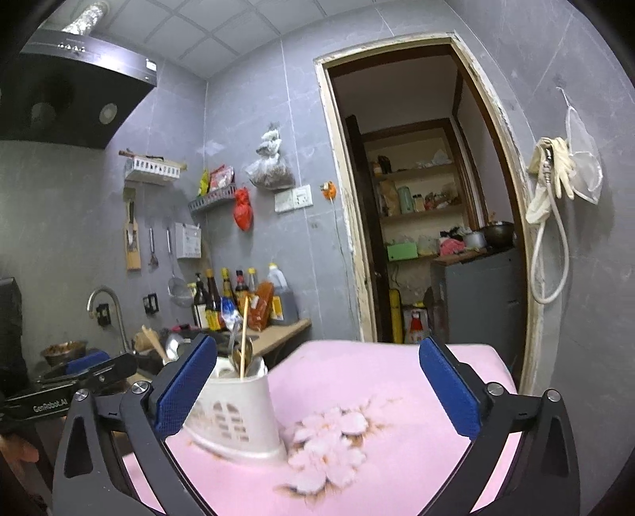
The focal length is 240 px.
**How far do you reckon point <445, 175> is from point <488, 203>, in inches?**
It comes to 23.4 in.

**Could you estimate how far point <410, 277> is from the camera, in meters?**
It's roughly 2.064 m from the lens.

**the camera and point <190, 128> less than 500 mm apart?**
No

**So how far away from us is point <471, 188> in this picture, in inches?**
66.0 in or so.

